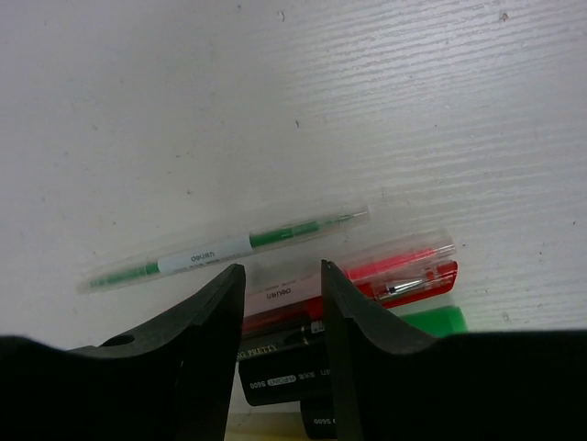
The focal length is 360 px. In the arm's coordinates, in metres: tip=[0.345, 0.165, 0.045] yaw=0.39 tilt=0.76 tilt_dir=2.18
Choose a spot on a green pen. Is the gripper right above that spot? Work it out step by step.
Green pen: pixel (231, 248)
Spot straight below the gripper: (292, 259)
Error right in the picture ≈ -0.029 m
Error up in the picture ≈ 0.005 m
Picture right, in the arm's axes = (cos(yaw), sin(yaw)) = (cos(0.39), sin(0.39)) = (0.925, 0.380)
Picture up, in the arm's axes = (-sin(yaw), cos(yaw)) = (-0.380, 0.925)
Move = error right × picture right + error up × picture up = -0.029 × (0.925, 0.380) + 0.005 × (-0.380, 0.925) = (-0.029, -0.006) m
New position = tip + move = (0.345, 0.165) + (-0.029, -0.006) = (0.316, 0.159) m
Distance to move = √((-0.029)² + (-0.006)²) = 0.030 m
Lined up (within 0.02 m)? 0.030 ≥ 0.02, so no
